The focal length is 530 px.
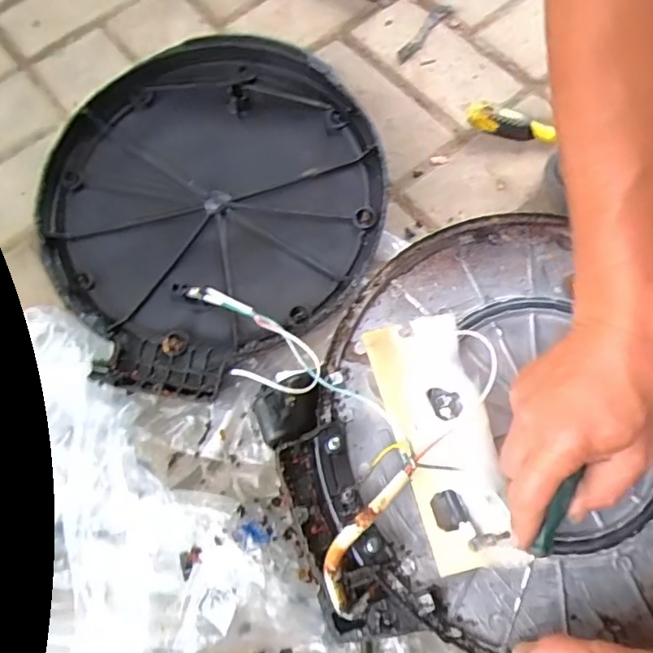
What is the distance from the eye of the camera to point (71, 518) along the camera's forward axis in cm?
38.0

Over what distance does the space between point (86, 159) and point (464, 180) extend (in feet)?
1.200

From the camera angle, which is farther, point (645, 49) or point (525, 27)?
point (525, 27)

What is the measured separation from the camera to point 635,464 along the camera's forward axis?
287mm

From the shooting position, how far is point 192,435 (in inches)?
17.30

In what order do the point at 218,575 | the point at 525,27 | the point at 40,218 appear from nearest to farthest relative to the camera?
the point at 218,575
the point at 40,218
the point at 525,27

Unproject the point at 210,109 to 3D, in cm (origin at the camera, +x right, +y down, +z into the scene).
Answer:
(-11.3, -21.1, 51.6)

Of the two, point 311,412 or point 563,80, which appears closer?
point 563,80

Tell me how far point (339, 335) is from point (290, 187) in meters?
0.175

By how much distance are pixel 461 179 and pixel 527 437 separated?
30.1 cm

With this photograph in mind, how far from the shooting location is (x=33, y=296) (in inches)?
19.30

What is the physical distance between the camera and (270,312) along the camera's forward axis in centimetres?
47.1

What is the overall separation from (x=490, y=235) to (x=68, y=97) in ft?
1.530

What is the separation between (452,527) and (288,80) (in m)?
0.426

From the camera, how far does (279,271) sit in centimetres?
48.0

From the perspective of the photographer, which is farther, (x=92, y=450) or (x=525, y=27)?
(x=525, y=27)

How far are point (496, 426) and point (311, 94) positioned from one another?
1.150 feet

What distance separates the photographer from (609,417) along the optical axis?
280 mm

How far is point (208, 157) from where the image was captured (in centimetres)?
51.1

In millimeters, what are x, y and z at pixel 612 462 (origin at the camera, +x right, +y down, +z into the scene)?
(158, 75, 293)

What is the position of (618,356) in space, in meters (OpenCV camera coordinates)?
(0.158, 0.016, 0.287)

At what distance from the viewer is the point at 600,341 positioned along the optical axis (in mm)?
294

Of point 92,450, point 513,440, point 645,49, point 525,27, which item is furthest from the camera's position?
point 525,27
